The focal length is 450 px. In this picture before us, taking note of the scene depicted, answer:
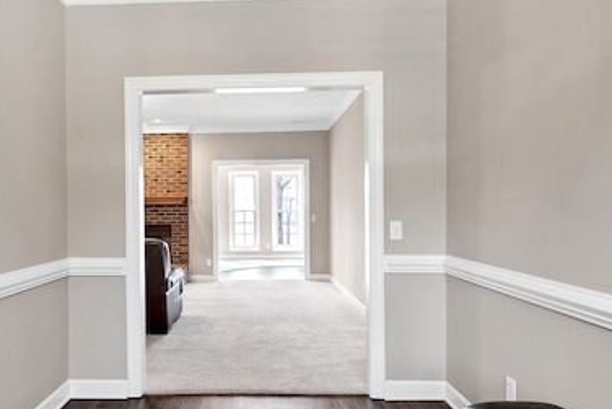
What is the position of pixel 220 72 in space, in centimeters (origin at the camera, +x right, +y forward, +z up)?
(-58, 292, 87)

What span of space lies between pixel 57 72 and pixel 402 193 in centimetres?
237

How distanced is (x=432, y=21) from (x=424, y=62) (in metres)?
0.26

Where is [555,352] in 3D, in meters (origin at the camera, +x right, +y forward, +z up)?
(1.01, 2.01, -0.62)

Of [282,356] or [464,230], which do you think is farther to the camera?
[282,356]

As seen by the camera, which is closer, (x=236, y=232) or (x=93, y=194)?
(x=93, y=194)

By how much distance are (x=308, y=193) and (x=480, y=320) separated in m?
5.73

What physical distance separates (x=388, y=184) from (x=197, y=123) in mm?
5122

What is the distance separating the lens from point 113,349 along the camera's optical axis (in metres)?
2.80

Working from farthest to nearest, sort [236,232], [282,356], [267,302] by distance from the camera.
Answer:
1. [236,232]
2. [267,302]
3. [282,356]

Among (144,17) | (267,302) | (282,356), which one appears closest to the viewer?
(144,17)

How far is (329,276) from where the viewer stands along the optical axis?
319 inches

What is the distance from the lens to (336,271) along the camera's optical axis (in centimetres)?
758

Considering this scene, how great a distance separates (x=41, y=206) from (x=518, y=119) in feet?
8.43

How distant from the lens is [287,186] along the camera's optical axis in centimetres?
1062

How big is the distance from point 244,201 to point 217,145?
101 inches

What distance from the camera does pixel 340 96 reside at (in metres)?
6.12

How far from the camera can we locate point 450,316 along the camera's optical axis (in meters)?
3.03

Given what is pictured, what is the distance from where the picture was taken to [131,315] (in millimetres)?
2820

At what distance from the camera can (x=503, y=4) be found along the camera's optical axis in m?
2.40

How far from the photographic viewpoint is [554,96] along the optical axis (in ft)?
6.56

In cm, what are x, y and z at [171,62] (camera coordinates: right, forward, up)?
(-91, 289, 94)

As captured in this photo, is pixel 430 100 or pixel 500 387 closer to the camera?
pixel 500 387
